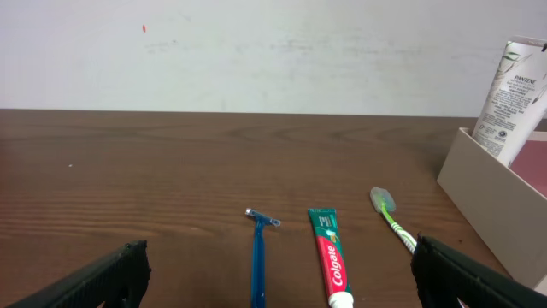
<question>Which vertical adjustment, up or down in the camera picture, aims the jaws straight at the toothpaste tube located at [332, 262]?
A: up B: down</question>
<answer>B: down</answer>
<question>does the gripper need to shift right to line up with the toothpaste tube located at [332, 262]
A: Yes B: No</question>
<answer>A: Yes</answer>
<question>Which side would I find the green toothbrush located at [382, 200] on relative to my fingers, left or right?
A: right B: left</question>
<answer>A: right</answer>
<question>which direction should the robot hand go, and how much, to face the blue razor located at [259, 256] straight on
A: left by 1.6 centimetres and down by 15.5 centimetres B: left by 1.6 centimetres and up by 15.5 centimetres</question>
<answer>A: left by 1.6 centimetres and down by 15.5 centimetres</answer>
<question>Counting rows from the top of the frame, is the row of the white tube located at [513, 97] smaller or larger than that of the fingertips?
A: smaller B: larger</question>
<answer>A: smaller</answer>
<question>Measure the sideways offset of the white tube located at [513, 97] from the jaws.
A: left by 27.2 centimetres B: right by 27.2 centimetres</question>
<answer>B: right by 27.2 centimetres</answer>
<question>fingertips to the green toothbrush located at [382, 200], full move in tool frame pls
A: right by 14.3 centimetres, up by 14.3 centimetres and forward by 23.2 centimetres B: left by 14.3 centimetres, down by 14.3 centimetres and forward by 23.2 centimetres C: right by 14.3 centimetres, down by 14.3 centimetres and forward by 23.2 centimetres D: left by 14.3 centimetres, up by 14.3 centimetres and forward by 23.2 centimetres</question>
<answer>C: right by 14.3 centimetres, down by 14.3 centimetres and forward by 23.2 centimetres</answer>
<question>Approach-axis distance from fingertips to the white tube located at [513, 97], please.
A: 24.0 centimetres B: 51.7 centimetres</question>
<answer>A: 24.0 centimetres</answer>
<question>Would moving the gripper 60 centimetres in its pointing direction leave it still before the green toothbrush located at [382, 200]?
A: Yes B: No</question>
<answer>B: No</answer>
